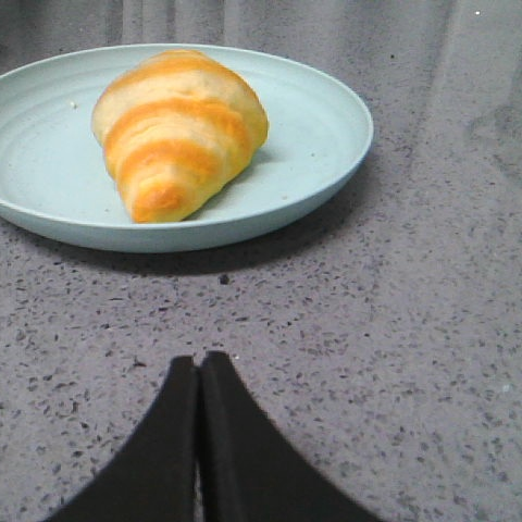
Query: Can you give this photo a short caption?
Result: Croissant on a pale plate
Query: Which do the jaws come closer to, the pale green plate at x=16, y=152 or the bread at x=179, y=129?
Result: The bread.
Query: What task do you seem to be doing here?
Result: Possibly picking up or placing a croissant
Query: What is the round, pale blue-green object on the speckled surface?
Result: It is a shallow plate.
